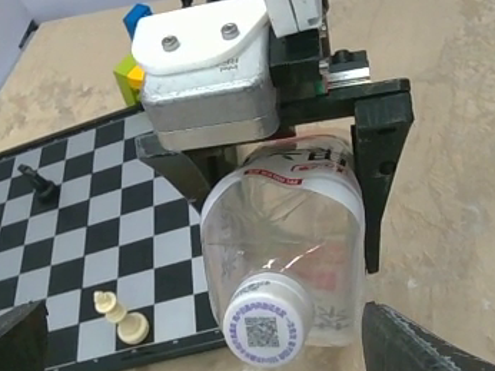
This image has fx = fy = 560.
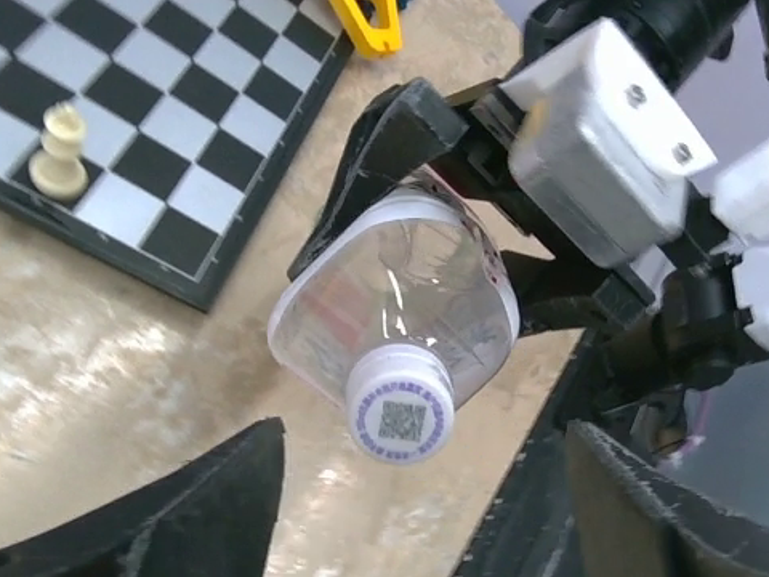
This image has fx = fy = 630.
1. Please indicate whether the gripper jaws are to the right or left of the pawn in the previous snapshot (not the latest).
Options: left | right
right
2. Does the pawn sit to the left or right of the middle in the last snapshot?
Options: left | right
left
